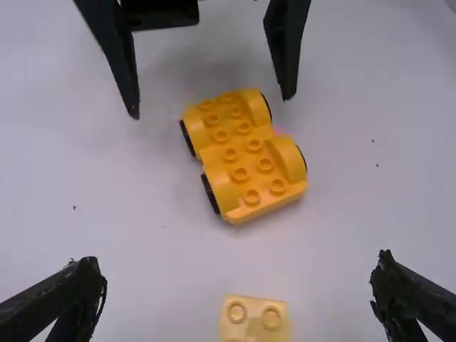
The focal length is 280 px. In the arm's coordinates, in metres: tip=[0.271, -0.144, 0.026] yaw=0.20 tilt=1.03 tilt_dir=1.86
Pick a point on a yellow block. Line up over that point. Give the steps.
Yellow block: at (249, 318)
Spot straight below the gripper: (249, 296)
Error right in the image ≈ 0.000 m
Error up in the image ≈ -0.010 m
Image right, in the arm's axes = (cos(yaw), sin(yaw)) = (cos(0.20), sin(0.20)) = (0.980, 0.199)
Image up, in the arm's axes = (-sin(yaw), cos(yaw)) = (-0.199, 0.980)
Move = error right · image right + error up · image up = 0.000 · (0.980, 0.199) + (-0.010) · (-0.199, 0.980) = (0.002, -0.010) m
Target = tip + move = (0.271, -0.144) + (0.002, -0.010) = (0.273, -0.154) m
Length of the move = √(0.002² + (-0.010)²) = 0.010 m
Lined up to begin with (within 0.02 m)? 0.010 < 0.02, so yes
